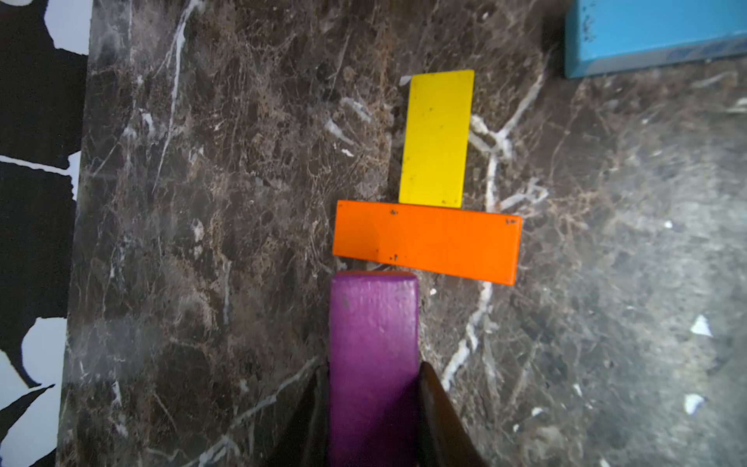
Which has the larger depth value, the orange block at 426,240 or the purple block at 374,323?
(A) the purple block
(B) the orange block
(B)
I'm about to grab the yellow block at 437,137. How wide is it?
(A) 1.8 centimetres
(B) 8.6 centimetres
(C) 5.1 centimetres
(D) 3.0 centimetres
(D)
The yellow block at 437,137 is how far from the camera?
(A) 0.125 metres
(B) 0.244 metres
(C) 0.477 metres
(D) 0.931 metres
(A)
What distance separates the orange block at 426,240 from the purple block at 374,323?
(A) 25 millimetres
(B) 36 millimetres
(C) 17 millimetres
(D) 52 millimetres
(D)
